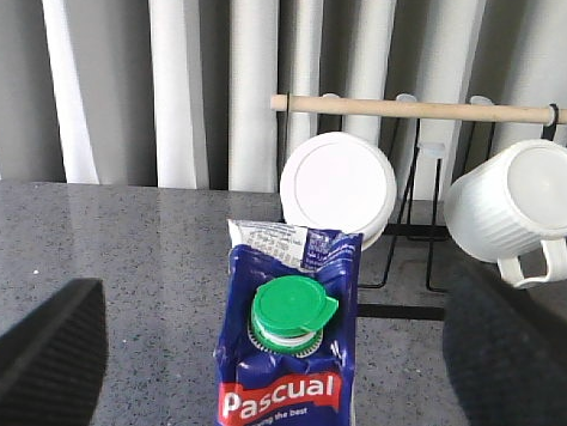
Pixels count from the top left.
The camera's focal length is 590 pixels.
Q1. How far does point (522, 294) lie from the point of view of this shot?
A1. 9.4 centimeters or so.

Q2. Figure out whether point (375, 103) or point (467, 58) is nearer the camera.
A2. Point (375, 103), by the look of it.

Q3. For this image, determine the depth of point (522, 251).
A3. It's about 46.3 centimeters away.

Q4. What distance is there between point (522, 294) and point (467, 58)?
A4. It comes to 54.4 centimeters.

